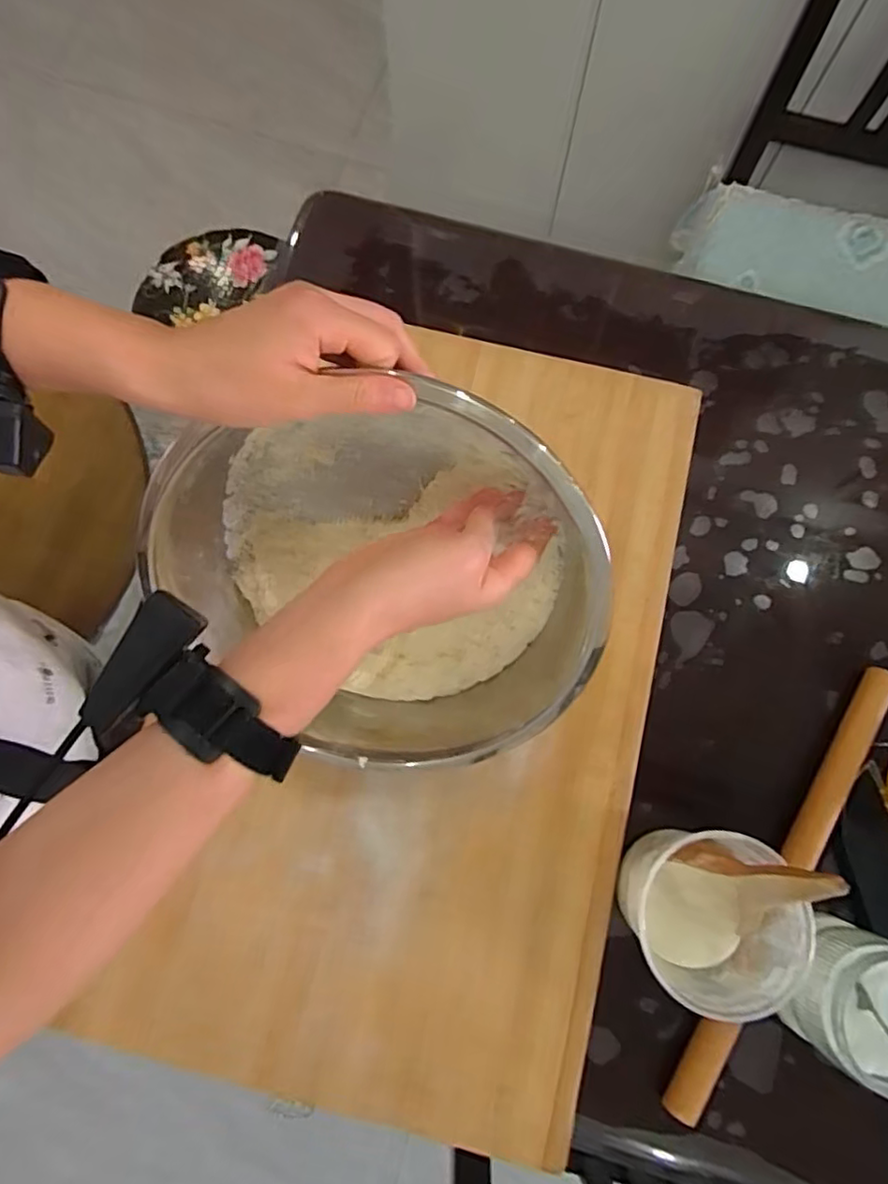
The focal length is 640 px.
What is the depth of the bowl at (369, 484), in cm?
47.6
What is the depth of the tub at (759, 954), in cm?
48.0
